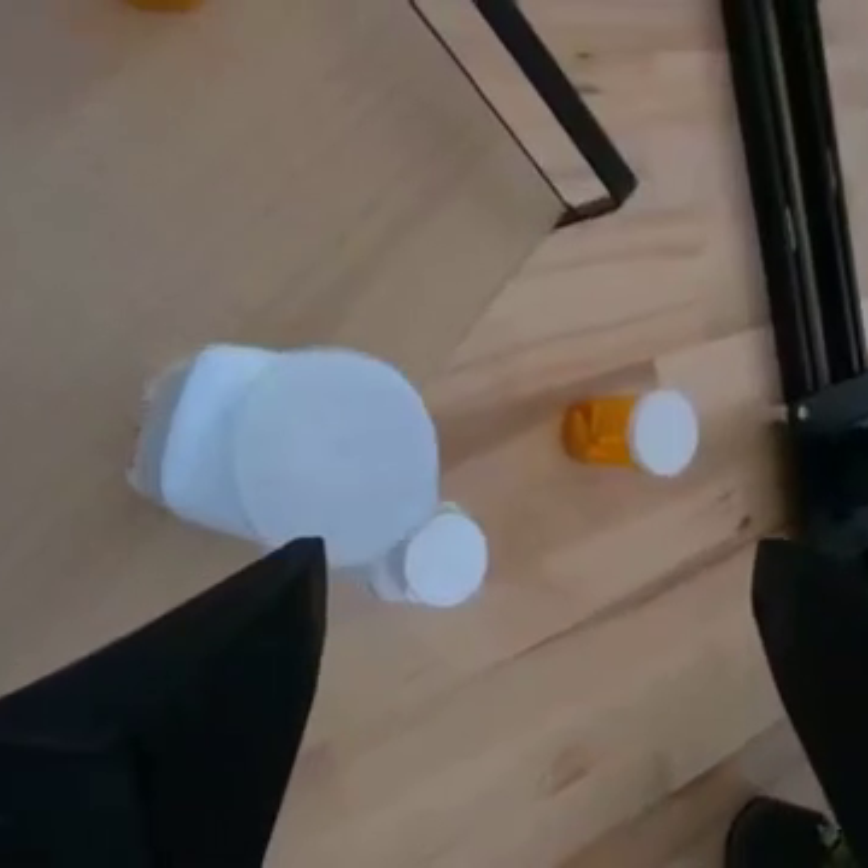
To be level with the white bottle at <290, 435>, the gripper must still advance 3.2 cm.
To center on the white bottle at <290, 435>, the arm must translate left.
